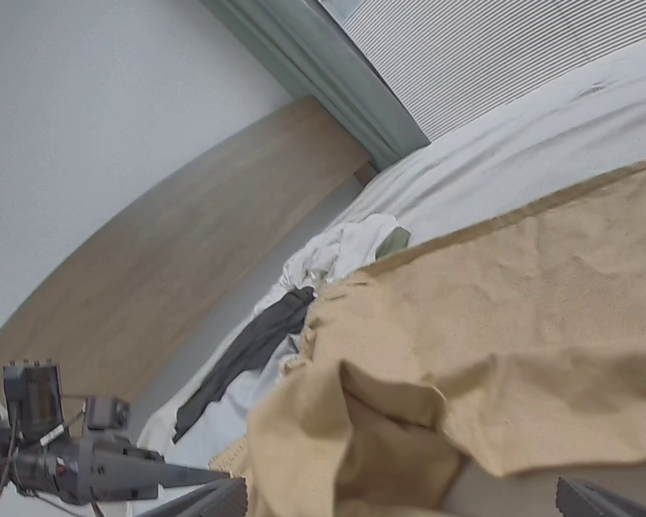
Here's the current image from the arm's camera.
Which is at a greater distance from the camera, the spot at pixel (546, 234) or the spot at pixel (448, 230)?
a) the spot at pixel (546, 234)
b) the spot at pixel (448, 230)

b

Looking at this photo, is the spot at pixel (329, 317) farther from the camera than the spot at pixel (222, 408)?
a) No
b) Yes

a

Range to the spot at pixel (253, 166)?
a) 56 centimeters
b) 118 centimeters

b

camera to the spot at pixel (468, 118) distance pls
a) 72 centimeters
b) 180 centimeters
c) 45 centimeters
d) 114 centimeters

d

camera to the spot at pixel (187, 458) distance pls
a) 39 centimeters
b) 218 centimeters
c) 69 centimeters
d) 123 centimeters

a

